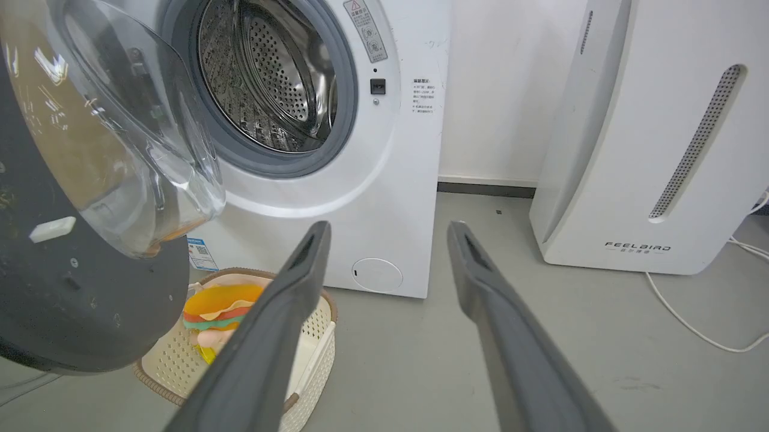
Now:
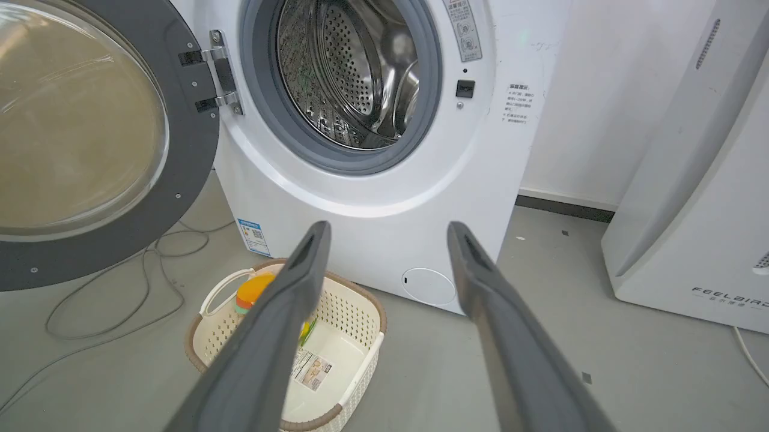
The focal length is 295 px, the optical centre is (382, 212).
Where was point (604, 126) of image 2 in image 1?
[518, 113]
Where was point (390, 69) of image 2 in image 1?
[320, 76]
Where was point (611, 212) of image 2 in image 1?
[533, 188]
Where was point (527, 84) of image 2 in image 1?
[428, 78]
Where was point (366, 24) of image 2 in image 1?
[291, 34]
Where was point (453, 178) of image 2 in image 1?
[381, 169]
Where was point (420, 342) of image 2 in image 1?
[376, 329]
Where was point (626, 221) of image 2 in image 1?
[545, 194]
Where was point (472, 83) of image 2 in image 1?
[383, 80]
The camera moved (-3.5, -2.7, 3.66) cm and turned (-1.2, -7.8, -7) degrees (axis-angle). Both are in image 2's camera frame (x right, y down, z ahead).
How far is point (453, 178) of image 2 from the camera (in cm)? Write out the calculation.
Match in image 1: (381, 169)
Lens distortion: small
Without the rotation = (381, 169) rotated by (1.2, 7.8, 7) degrees = (427, 165)
Parallax in x = 427 − 453 = -26 px
Pixels from centre = 427 − 382 = 45 px
Depth = (focal length × move right − pixels from centre × move ahead) / parallax = (295 × (-3.5) − 45 × 3.66) / (-26) = (-1032.5 − 164.7) / (-26) = -1197.2 / (-26) = 46.0 cm
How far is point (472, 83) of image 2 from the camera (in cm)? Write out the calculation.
Match in image 1: (383, 80)
Lens distortion: small
Without the rotation = (383, 80) rotated by (1.2, 7.8, 7) degrees = (440, 74)
Parallax in x = 440 − 472 = -32 px
Pixels from centre = 440 − 382 = 58 px
Depth = (focal length × move right − pixels from centre × move ahead) / parallax = (295 × (-3.5) − 58 × 3.66) / (-32) = (-1032.5 − 212.28) / (-32) = -1244.78 / (-32) = 38.9 cm
